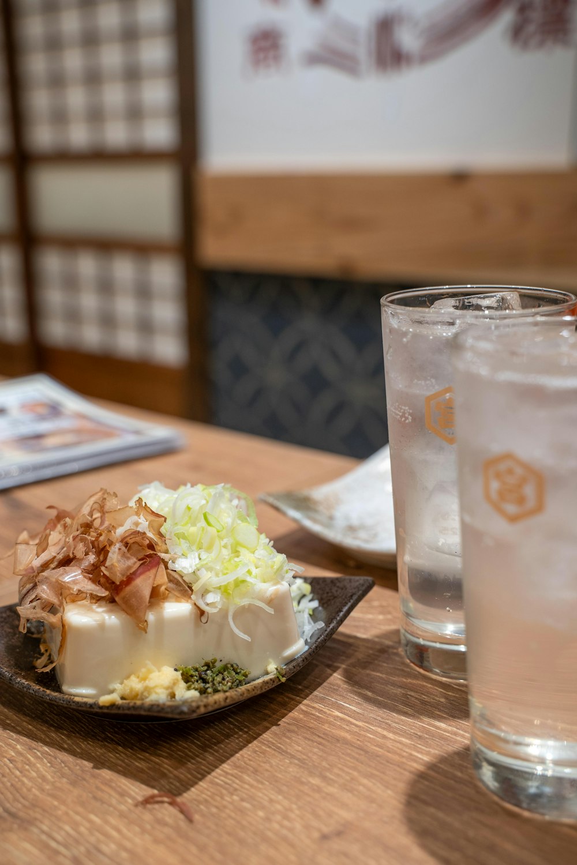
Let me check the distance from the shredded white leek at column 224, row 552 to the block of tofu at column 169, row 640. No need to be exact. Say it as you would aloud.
Four centimetres
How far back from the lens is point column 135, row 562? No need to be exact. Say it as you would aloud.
Forty-five centimetres
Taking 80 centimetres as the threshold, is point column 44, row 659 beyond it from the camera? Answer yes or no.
No
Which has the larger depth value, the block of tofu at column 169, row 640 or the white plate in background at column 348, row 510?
The white plate in background
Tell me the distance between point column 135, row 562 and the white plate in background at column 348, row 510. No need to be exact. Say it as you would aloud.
Twenty-one centimetres
